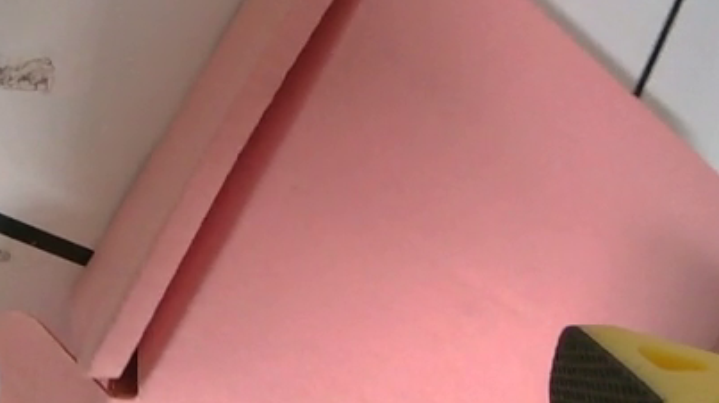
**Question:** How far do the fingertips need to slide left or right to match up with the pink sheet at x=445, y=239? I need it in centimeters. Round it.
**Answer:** 3 cm to the right

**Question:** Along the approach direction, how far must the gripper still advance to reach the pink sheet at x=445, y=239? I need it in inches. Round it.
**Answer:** 2 in

